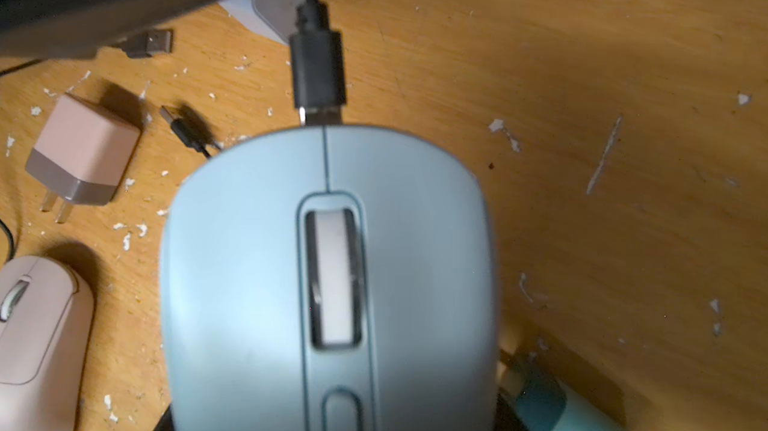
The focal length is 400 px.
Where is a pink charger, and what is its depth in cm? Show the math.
Pixel: (83, 150)
Edge pixels: (60, 197), (104, 109)
Span in the image = sqrt((104 - 60)^2 + (197 - 109)^2) = 98 px
Physical span ≈ 4.7 cm
Distance = focal length * physical span / span in the image = 400 * 4.7 / 98 = 19.2 cm
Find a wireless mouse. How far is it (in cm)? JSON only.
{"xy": [26, 330], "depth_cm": 19.5}
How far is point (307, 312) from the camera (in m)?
0.062
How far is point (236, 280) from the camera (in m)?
0.063
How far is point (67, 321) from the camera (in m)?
0.201
